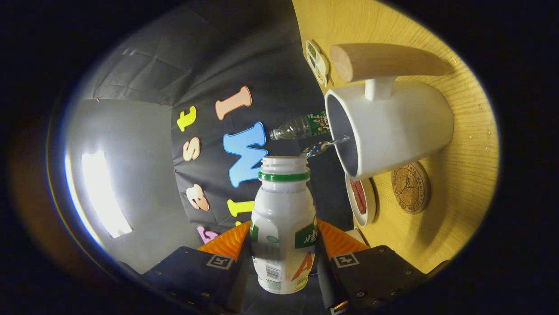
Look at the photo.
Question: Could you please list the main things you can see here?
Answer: Bottles, a white pot, colourful letters, round coaster, gripper fingers

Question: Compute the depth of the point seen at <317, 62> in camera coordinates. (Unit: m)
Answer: 0.366

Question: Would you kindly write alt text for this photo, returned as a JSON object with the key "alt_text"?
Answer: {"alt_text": "Fisheye view of a gripper at a white bottle, with a wooden-handled white pot and colourful letters nearby"}

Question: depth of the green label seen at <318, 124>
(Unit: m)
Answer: 0.336

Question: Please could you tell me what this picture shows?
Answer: A fisheye view shows a gripper with orange and black fingers around a white bottle, beside a white pot with a wooden handle and colourful letters on a black surface.

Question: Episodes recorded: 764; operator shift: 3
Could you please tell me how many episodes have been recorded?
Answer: 764 episodes

